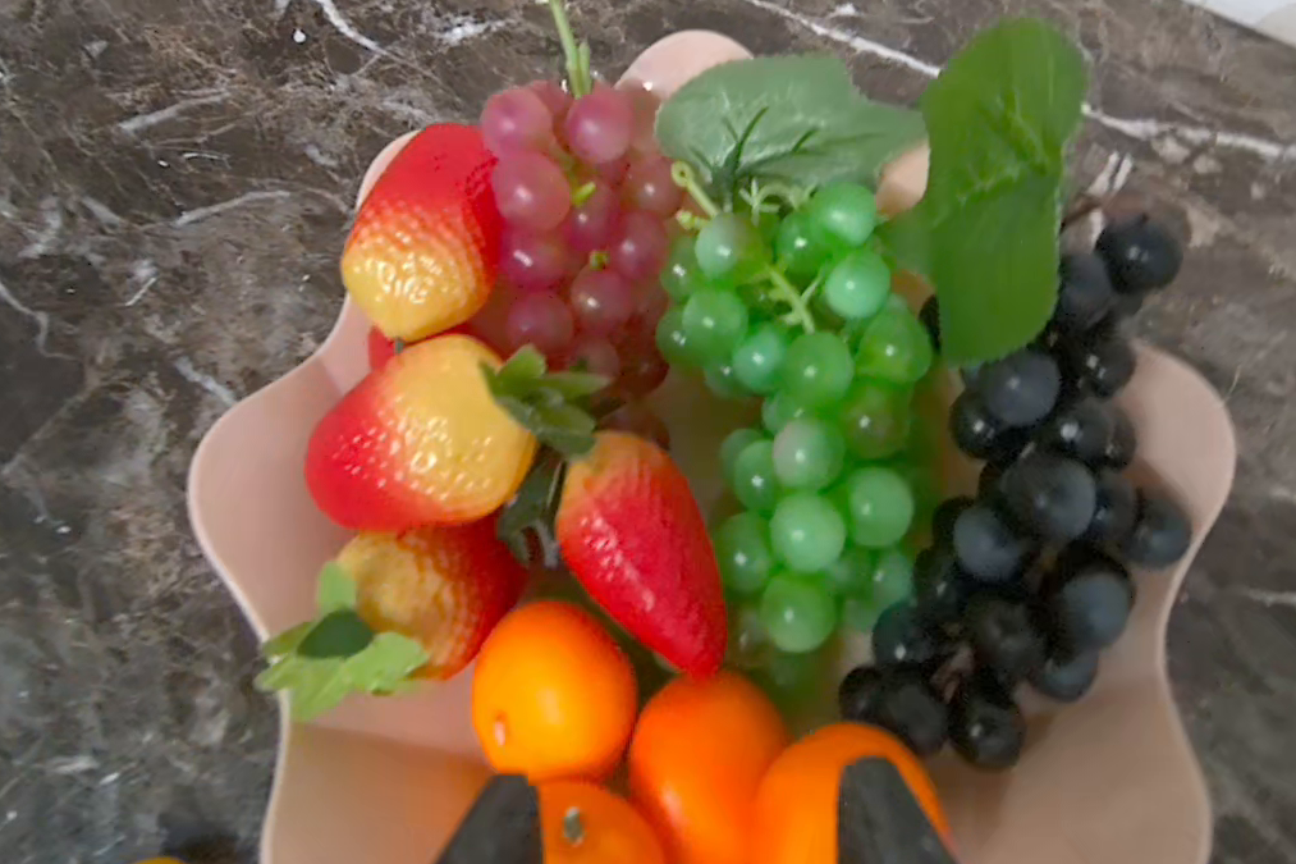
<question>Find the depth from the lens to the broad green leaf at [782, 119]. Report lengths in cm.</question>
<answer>23.8 cm</answer>
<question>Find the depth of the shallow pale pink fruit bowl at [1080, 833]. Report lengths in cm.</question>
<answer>18.6 cm</answer>
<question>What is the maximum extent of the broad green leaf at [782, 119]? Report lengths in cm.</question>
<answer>7.2 cm</answer>
